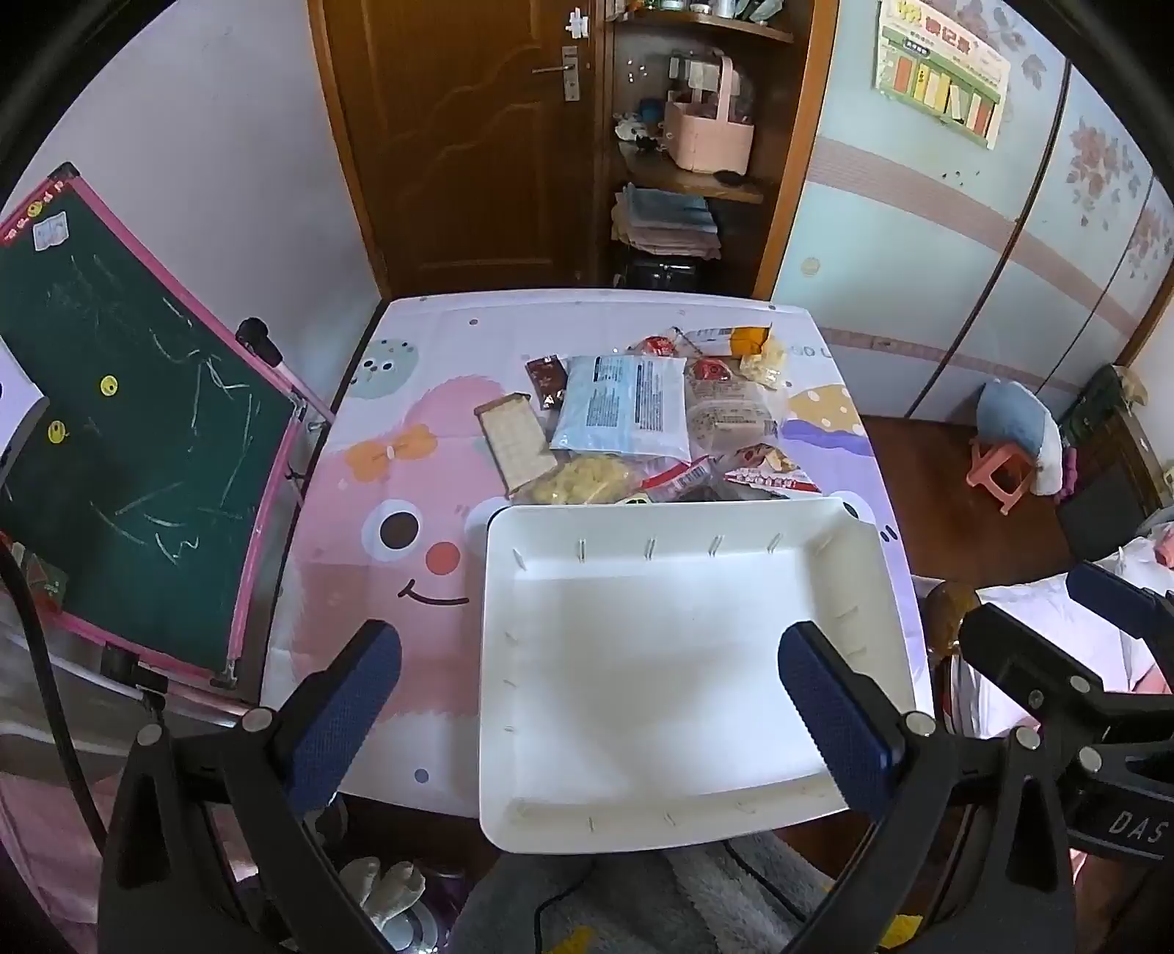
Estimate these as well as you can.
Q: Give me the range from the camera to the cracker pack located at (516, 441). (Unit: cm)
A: 46.2 cm
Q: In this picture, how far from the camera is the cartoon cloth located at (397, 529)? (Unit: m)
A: 0.421 m
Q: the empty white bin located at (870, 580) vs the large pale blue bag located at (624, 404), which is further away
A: the large pale blue bag
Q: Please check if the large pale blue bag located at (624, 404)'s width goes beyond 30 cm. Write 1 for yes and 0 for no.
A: 0
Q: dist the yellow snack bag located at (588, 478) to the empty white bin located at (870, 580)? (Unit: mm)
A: 267 mm
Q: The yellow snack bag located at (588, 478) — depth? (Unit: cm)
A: 40.8 cm
